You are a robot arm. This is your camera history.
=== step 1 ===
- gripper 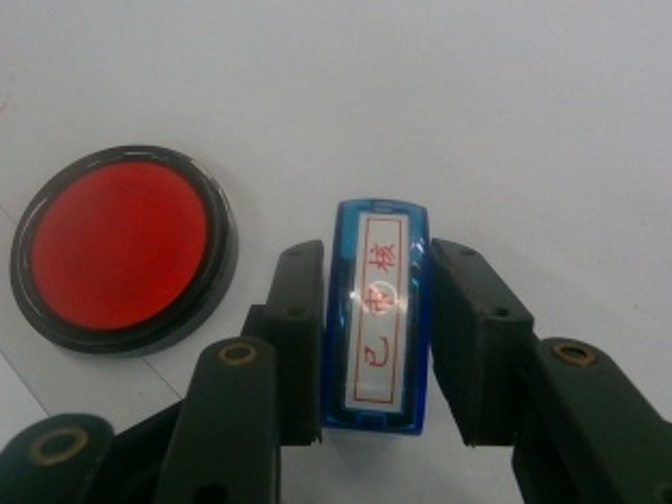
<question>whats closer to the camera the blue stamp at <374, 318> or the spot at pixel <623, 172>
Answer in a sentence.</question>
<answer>The blue stamp at <374, 318> is closer.</answer>
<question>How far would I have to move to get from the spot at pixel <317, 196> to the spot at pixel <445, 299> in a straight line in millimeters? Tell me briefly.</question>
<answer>Around 83 mm.</answer>
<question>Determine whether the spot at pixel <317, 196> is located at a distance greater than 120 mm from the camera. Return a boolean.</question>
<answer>true</answer>
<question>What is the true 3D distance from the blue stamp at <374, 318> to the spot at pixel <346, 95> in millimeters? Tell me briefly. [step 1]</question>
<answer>Estimated: 114 mm.</answer>
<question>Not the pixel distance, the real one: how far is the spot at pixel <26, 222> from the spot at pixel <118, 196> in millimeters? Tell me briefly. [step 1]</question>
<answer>roughly 30 mm</answer>
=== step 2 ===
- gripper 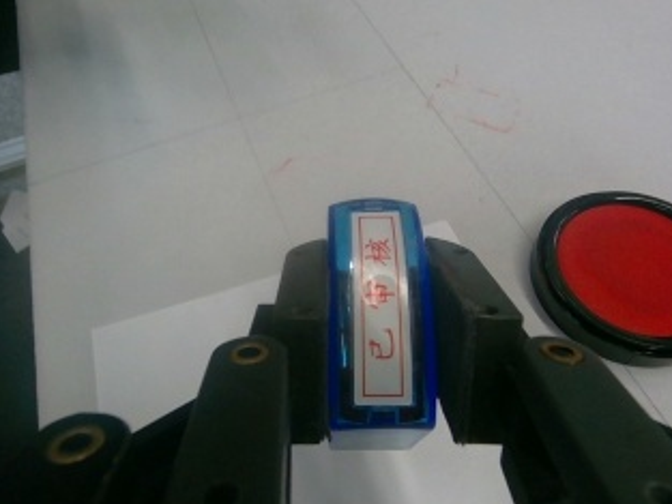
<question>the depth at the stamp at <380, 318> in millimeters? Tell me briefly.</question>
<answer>Somewhere near 85 mm.</answer>
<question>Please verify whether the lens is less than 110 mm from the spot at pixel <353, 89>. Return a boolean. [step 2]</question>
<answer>false</answer>
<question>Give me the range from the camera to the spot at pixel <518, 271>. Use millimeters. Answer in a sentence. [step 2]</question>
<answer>I'd estimate 185 mm.</answer>
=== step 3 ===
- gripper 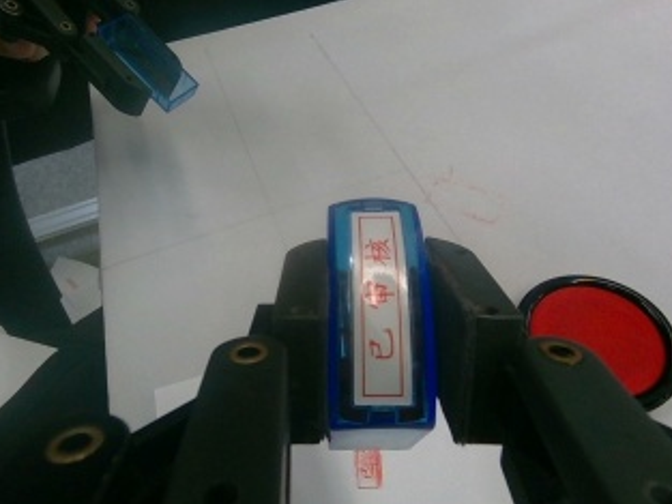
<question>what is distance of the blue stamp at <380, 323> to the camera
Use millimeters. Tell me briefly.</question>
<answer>Estimated at 85 mm.</answer>
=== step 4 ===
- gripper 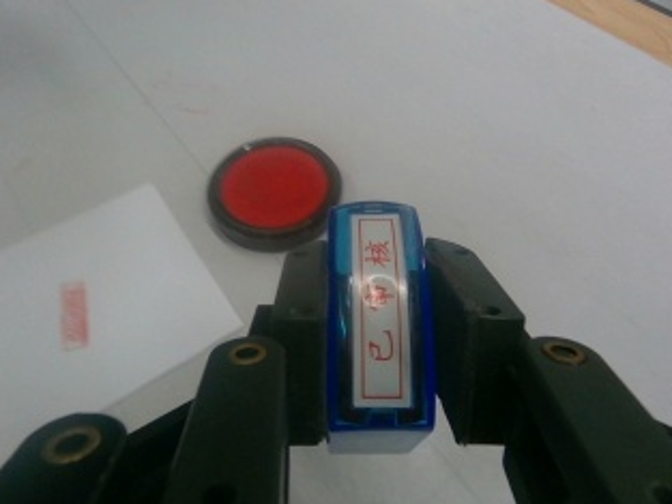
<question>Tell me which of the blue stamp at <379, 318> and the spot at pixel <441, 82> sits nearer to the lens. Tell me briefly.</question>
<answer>Going with the blue stamp at <379, 318>.</answer>
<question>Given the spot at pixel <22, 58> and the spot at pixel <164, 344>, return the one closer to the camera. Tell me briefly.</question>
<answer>Going with the spot at pixel <164, 344>.</answer>
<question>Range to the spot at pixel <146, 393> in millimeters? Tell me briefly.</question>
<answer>194 mm or so.</answer>
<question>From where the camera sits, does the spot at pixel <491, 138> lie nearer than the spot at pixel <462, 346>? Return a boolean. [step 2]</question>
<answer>false</answer>
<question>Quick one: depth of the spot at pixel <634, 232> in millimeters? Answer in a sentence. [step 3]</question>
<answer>I'd say 257 mm.</answer>
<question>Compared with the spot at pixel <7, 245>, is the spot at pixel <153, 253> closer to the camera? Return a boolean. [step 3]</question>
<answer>true</answer>
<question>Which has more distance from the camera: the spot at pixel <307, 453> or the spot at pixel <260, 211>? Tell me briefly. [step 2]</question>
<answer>the spot at pixel <260, 211></answer>
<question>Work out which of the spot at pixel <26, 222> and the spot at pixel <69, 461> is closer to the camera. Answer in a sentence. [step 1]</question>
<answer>That would be the spot at pixel <69, 461>.</answer>
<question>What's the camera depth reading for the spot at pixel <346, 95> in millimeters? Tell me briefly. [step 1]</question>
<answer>About 175 mm from the camera.</answer>
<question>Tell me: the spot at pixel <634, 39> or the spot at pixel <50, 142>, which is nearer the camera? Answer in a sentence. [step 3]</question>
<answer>That would be the spot at pixel <634, 39>.</answer>
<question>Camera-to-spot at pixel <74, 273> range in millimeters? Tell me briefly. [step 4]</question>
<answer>Approximately 225 mm.</answer>
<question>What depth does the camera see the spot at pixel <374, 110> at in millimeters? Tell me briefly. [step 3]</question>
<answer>Approximately 346 mm.</answer>
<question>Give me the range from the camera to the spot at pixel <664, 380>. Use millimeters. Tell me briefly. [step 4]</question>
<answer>Roughly 197 mm.</answer>
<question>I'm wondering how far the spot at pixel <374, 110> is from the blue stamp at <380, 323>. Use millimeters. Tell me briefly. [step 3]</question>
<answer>Around 287 mm.</answer>
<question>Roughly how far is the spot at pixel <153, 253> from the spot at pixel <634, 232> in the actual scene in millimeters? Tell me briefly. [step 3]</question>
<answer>Somewhere around 276 mm.</answer>
